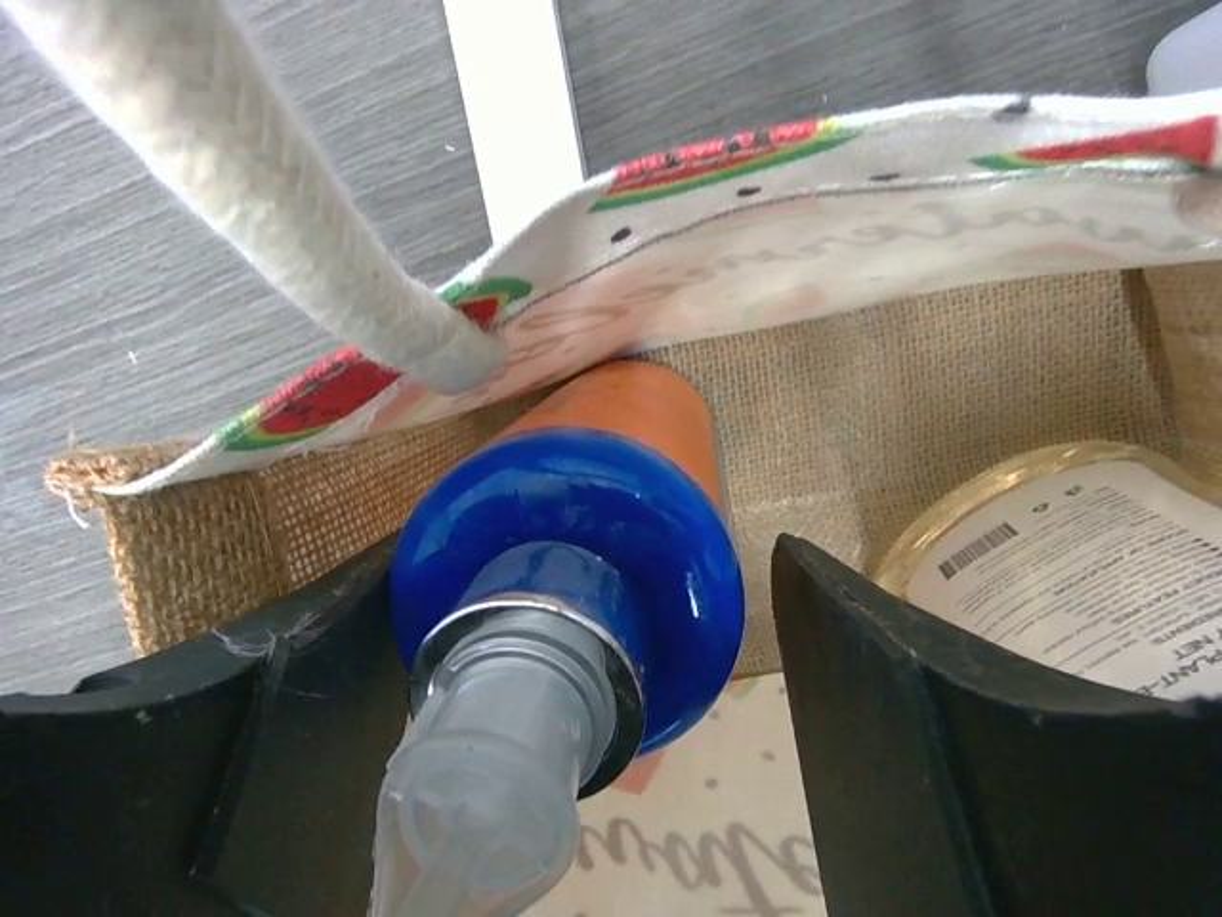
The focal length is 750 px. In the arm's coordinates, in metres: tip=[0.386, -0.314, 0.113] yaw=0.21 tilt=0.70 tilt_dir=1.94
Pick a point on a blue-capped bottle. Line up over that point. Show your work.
Blue-capped bottle: at (566, 581)
Where the gripper would land: (600, 546)
Error right in the image ≈ 0.001 m
Error up in the image ≈ 0.010 m, after correcting for the viewing angle (in raw pixels, the point is below the landing spot)
Image right, in the arm's axes = (cos(yaw), sin(yaw)) = (cos(0.21), sin(0.21)) = (0.978, 0.208)
Image up, in the arm's axes = (-sin(yaw), cos(yaw)) = (-0.208, 0.978)
Move = error right * image right + error up * image up = 0.001 * (0.978, 0.208) + 0.010 * (-0.208, 0.978) = (-0.001, 0.010) m
New position = tip + move = (0.386, -0.314) + (-0.001, 0.010) = (0.385, -0.304) m
Length of the move = sqrt((-0.001)^2 + 0.010^2) = 0.010 m
Lined up to begin with (within 0.02 m)? 0.010 < 0.02, so yes
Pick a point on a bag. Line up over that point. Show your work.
Bag: at (990, 224)
Where the gripper would land: (600, 546)
Error right in the image ≈ 0.073 m
Error up in the image ≈ 0.064 m
Image right, in the arm's axes = (cos(yaw), sin(yaw)) = (cos(0.21), sin(0.21)) = (0.978, 0.208)
Image up, in the arm's axes = (-sin(yaw), cos(yaw)) = (-0.208, 0.978)
Move = error right * image right + error up * image up = 0.073 * (0.978, 0.208) + 0.064 * (-0.208, 0.978) = (0.058, 0.078) m
New position = tip + move = (0.386, -0.314) + (0.058, 0.078) = (0.444, -0.236) m
Length of the move = sqrt(0.058^2 + 0.078^2) = 0.097 m
Lined up to begin with (within 0.02 m)? 0.097 >= 0.02, so no
